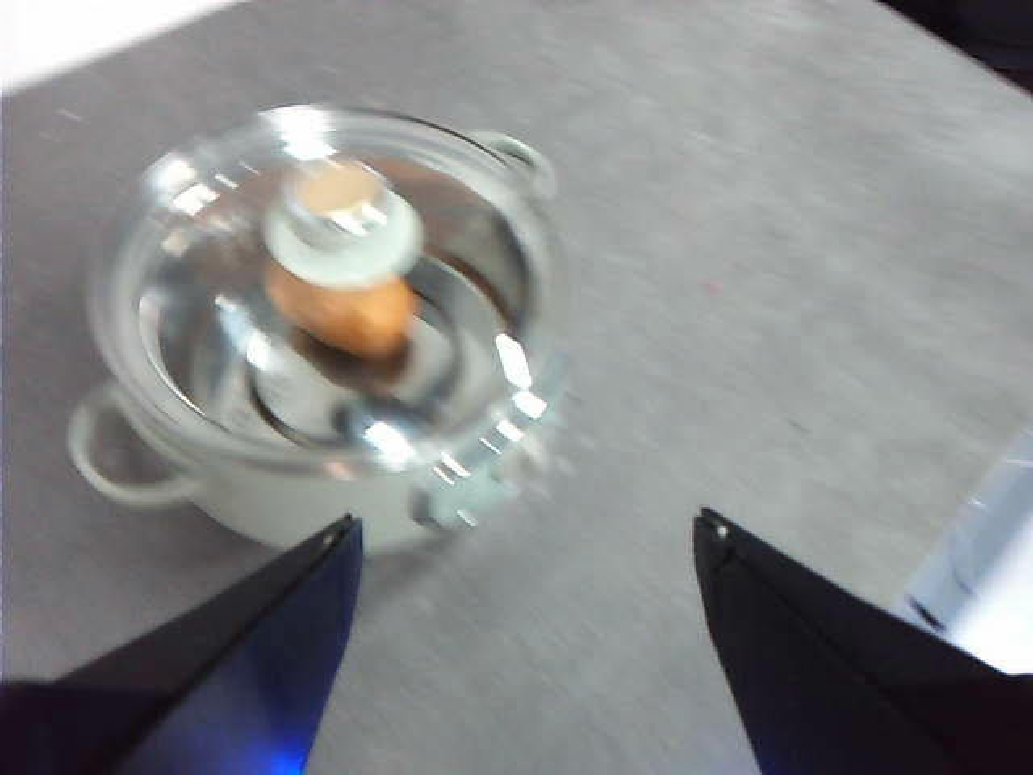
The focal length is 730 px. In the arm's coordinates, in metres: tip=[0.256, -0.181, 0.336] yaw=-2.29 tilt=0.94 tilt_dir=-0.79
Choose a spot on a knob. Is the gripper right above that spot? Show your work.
Knob: at (342, 226)
Spot straight below the gripper: (477, 764)
Error right in the picture ≈ -0.076 m
Error up in the picture ≈ 0.206 m
Picture right, in the arm's axes = (cos(yaw), sin(yaw)) = (cos(-2.29), sin(-2.29)) = (-0.659, -0.752)
Picture up, in the arm's axes = (-sin(yaw), cos(yaw)) = (0.752, -0.659)
Move = error right * picture right + error up * picture up = -0.076 * (-0.659, -0.752) + 0.206 * (0.752, -0.659) = (0.205, -0.079) m
Target = tip + move = (0.256, -0.181) + (0.205, -0.079) = (0.461, -0.260) m
Distance to move = sqrt(0.205^2 + (-0.079)^2) = 0.220 m
Lined up (within 0.02 m)? 0.220 >= 0.02, so no
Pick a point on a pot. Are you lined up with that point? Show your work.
Pot: at (309, 493)
Spot straight below the gripper: (477, 764)
Error right in the picture ≈ -0.091 m
Error up in the picture ≈ 0.108 m
Picture right, in the arm's axes = (cos(yaw), sin(yaw)) = (cos(-2.29), sin(-2.29)) = (-0.659, -0.752)
Picture up, in the arm's axes = (-sin(yaw), cos(yaw)) = (0.752, -0.659)
Move = error right * picture right + error up * picture up = -0.091 * (-0.659, -0.752) + 0.108 * (0.752, -0.659) = (0.141, -0.003) m
Target = tip + move = (0.256, -0.181) + (0.141, -0.003) = (0.397, -0.184) m
Distance to move = sqrt(0.141^2 + (-0.003)^2) = 0.141 m
Lined up (within 0.02 m)? 0.141 >= 0.02, so no
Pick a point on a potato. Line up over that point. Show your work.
Potato: at (341, 312)
Spot straight below the gripper: (477, 764)
Error right in the picture ≈ -0.089 m
Error up in the picture ≈ 0.222 m
Picture right, in the arm's axes = (cos(yaw), sin(yaw)) = (cos(-2.29), sin(-2.29)) = (-0.659, -0.752)
Picture up, in the arm's axes = (-sin(yaw), cos(yaw)) = (0.752, -0.659)
Move = error right * picture right + error up * picture up = -0.089 * (-0.659, -0.752) + 0.222 * (0.752, -0.659) = (0.226, -0.079) m
Target = tip + move = (0.256, -0.181) + (0.226, -0.079) = (0.482, -0.260) m
Distance to move = sqrt(0.226^2 + (-0.079)^2) = 0.239 m
Already lined up (within 0.02 m)? 0.239 >= 0.02, so no
